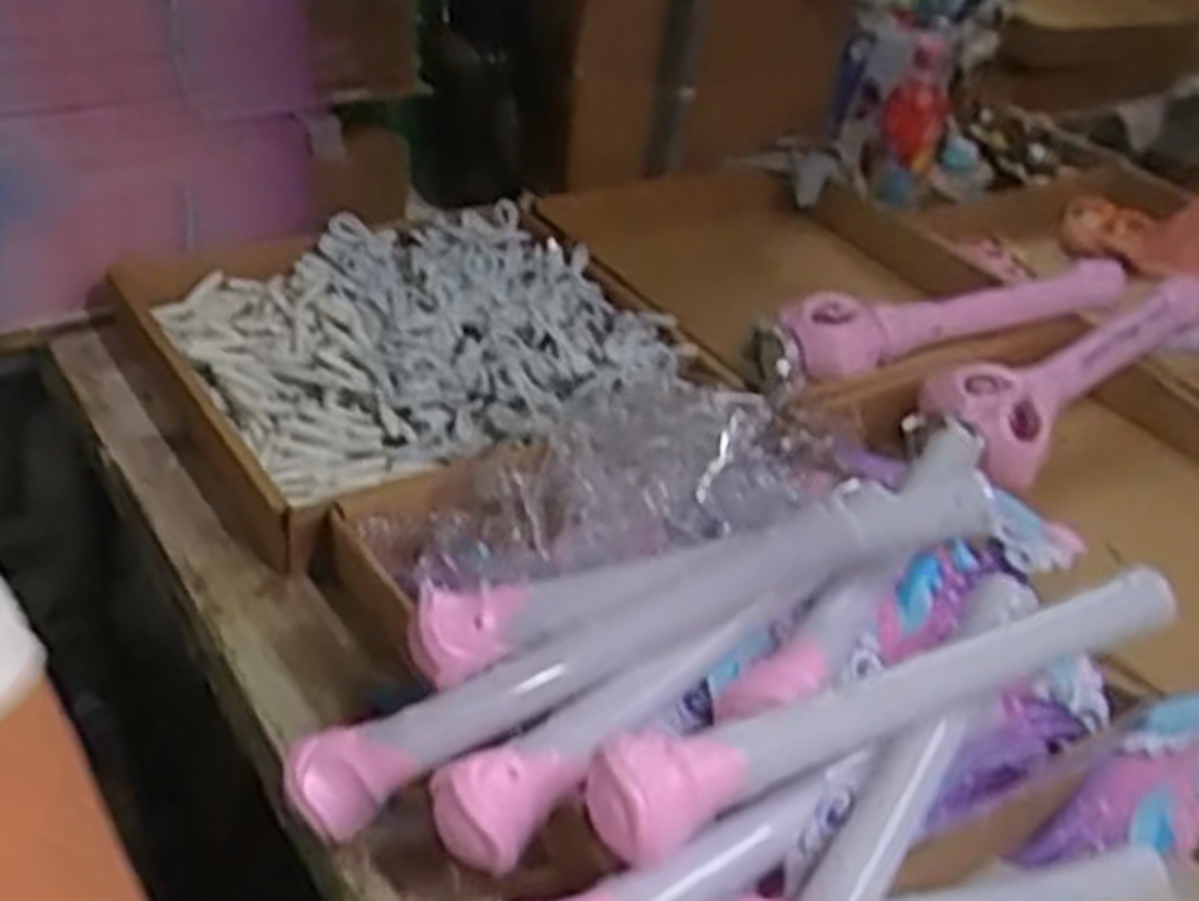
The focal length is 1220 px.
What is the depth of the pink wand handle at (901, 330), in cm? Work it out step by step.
Endpoints: (778, 322), (1127, 278)
Actual size: about 30.7 cm
Size in pixels = sqrt((1127 - 778)^2 + (322 - 278)^2) = 352 px
Distance from the camera = focal length * actual size / size in pixels = 1220 * 30.7 / 352 = 106.4 cm
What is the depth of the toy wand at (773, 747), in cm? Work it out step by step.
Endpoints: (595, 828), (1153, 570)
Actual size: about 29.5 cm
Size in pixels = sqrt((1153 - 595)^2 + (828 - 570)^2) = 615 px
Distance from the camera = focal length * actual size / size in pixels = 1220 * 29.5 / 615 = 58.5 cm
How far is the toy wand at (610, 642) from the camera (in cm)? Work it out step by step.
Endpoints: (333, 841), (965, 426)
Actual size: about 38.7 cm
Size in pixels = sqrt((965 - 333)^2 + (841 - 426)^2) = 756 px
Distance from the camera = focal length * actual size / size in pixels = 1220 * 38.7 / 756 = 62.5 cm
